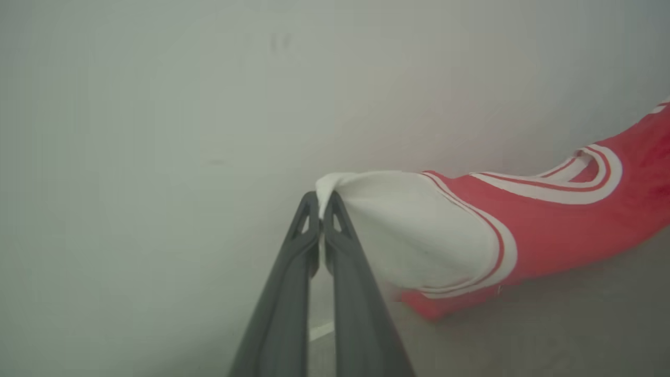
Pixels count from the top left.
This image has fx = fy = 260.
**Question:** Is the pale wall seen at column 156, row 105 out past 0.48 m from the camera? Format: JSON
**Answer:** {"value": false}

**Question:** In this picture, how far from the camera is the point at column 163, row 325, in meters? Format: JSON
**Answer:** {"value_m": 0.36}

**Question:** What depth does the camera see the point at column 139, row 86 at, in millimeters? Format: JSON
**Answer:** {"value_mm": 230}

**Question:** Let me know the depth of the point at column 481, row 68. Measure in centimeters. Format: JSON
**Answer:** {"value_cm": 29}

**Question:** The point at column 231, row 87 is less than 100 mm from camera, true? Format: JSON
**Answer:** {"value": false}

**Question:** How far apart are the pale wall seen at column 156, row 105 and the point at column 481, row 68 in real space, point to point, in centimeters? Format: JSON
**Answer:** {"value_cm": 35}

